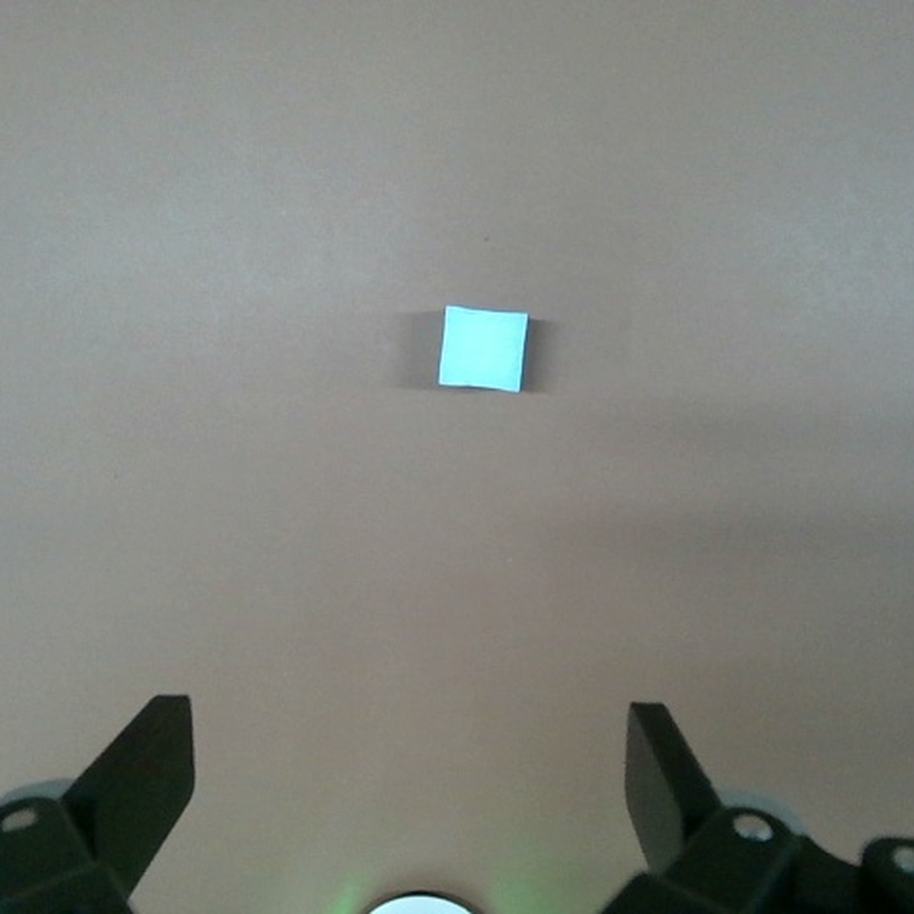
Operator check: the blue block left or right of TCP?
Right
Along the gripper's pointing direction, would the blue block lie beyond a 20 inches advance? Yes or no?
No
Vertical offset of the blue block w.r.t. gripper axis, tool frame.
Up by 4.7 inches
